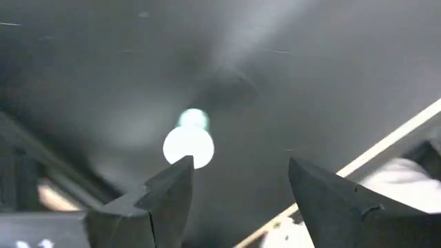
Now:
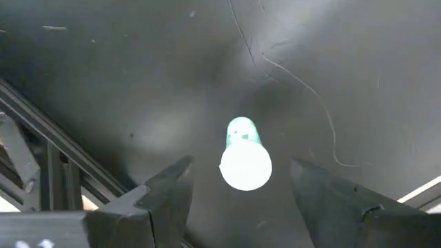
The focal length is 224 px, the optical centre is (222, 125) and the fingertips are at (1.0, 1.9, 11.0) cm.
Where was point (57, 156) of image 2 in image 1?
[13, 149]
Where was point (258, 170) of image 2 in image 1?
[199, 149]
